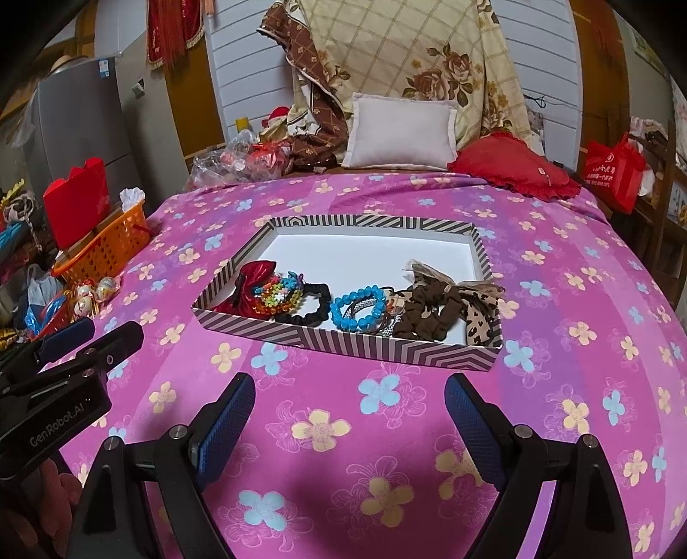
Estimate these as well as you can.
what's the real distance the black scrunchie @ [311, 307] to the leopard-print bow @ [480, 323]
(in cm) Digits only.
18.5
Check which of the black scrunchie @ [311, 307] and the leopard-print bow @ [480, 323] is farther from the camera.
black scrunchie
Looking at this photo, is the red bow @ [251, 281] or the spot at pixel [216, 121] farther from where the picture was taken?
spot at pixel [216, 121]
